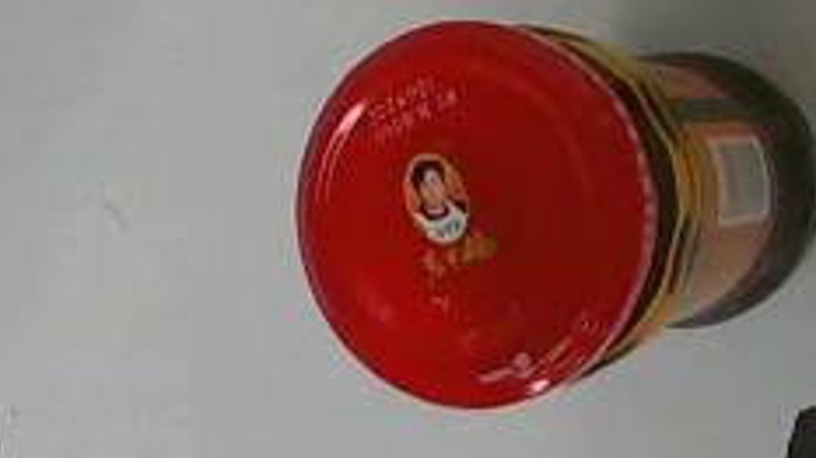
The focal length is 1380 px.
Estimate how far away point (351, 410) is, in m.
0.404
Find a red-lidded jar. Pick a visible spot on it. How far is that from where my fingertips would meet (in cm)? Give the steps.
Where the fingertips would meet: pixel (390, 430), depth ≈ 14.9 cm
Red-lidded jar: pixel (530, 197), depth ≈ 22.3 cm
Forward = object depth − fingertip depth = 22.3 − 14.9 = 7.4 cm
Right of the fingertips ≈ 2.2 cm
Down from the fingertips ≈ -2.9 cm
Total distance = √(forward² + right² + down²) = √(7.4² + 2.2² + (-2.9)²) = 8.2 cm
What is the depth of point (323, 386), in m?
0.409
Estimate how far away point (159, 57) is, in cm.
42.9
